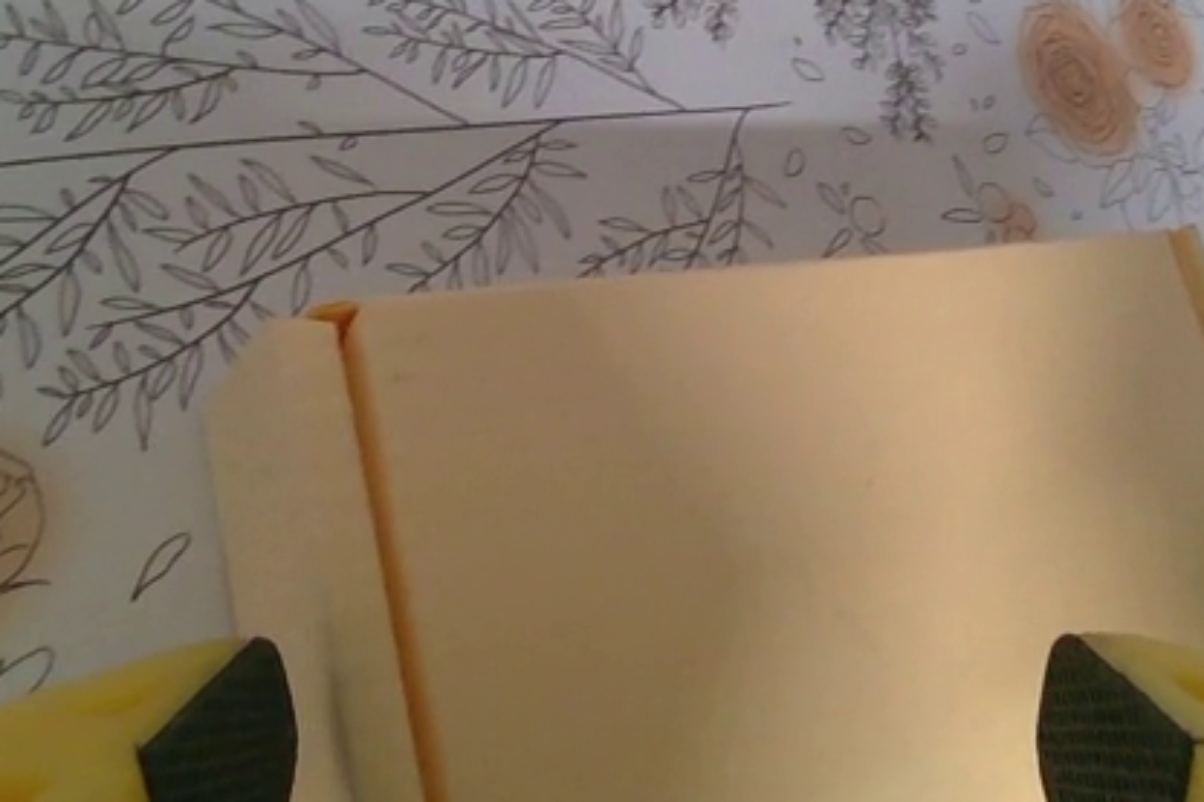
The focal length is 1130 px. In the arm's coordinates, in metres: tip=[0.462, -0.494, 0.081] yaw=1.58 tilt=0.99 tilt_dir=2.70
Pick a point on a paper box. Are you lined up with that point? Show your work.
Paper box: pixel (779, 539)
Spot straight below the gripper: (582, 697)
Gap right in the picture ≈ 0.024 m
Gap up in the picture ≈ 0.017 m
Picture right, in the arm's axes = (cos(yaw), sin(yaw)) = (cos(1.58), sin(1.58)) = (-0.009, 1.000)
Picture up, in the arm's axes = (-sin(yaw), cos(yaw)) = (-1.000, -0.009)
Move = gap right × picture right + gap up × picture up = 0.024 × (-0.009, 1.000) + 0.017 × (-1.000, -0.009) = (-0.017, 0.024) m
Goal = tip + move = (0.462, -0.494) + (-0.017, 0.024) = (0.445, -0.470) m
Length of the move = √((-0.017)² + 0.024²) = 0.029 m
Lined up (within 0.02 m)? 0.029 ≥ 0.02, so no
